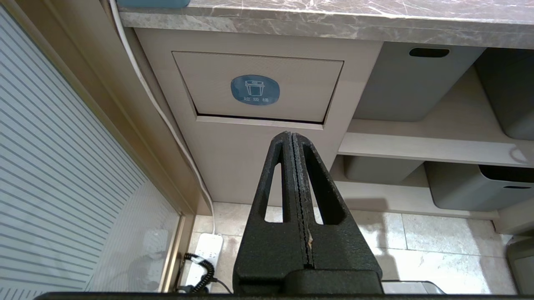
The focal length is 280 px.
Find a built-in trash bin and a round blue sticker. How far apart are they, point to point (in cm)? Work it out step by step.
Built-in trash bin: at (475, 188), depth ≈ 88.1 cm
Round blue sticker: at (255, 88), depth ≈ 56.0 cm
Gap across the image ≈ 74.0 cm
Depth gap = 88.1 - 56.0 = 32.1 cm
Straight-line distance = √(gap across the image² + depth gap²) = √(74.0² + 32.1²) = 80.7 cm
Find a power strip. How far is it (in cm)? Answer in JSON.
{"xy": [210, 241], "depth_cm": 104.5}
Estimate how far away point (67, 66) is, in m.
0.40
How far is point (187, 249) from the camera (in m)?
1.05
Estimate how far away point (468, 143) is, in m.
0.76
